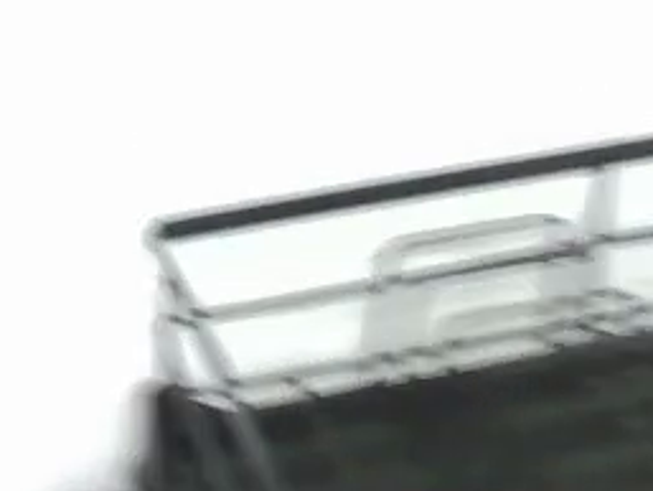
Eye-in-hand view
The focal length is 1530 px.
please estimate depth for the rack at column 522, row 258 Depth: 71.2 cm.
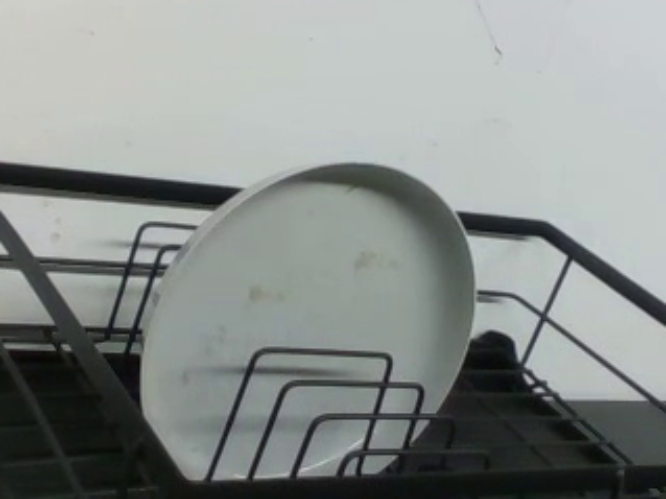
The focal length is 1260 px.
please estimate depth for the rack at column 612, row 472 Depth: 53.0 cm.
